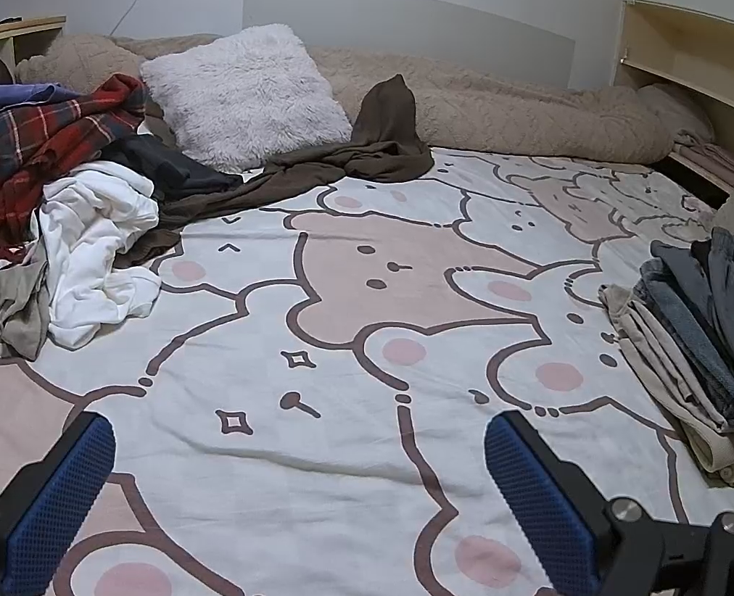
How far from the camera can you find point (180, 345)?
0.414m

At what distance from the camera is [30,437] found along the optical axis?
27.2 cm

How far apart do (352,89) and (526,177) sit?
469 millimetres

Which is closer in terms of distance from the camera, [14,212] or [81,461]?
[81,461]

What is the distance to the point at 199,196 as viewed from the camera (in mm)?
629

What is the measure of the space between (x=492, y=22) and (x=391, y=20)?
352 millimetres

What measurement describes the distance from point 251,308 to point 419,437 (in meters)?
0.235

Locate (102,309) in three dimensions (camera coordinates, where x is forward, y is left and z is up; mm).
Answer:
(412, 276, -13)

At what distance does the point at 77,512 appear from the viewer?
0.078 metres

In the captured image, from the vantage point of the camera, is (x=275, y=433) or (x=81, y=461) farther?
(x=275, y=433)

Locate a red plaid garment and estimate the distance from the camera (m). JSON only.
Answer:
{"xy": [11, 162], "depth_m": 0.385}

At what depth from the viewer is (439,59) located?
1.272m

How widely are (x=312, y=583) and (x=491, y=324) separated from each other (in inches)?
14.15

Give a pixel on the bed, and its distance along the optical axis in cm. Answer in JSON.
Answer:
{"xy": [301, 256], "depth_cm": 58.7}

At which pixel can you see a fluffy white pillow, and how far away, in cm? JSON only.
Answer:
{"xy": [243, 96], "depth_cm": 80.4}

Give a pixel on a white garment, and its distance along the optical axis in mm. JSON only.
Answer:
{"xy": [98, 256], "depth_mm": 448}

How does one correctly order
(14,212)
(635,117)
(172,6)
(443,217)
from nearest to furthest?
(14,212)
(443,217)
(172,6)
(635,117)

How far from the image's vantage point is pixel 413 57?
1.146 m

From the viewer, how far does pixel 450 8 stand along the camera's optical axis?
1184 mm

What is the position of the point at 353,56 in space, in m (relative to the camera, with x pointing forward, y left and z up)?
(1.111, 0.017, 0.666)

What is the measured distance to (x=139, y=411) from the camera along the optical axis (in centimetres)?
33.3

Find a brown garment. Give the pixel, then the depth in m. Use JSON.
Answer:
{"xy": [344, 154], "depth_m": 0.860}
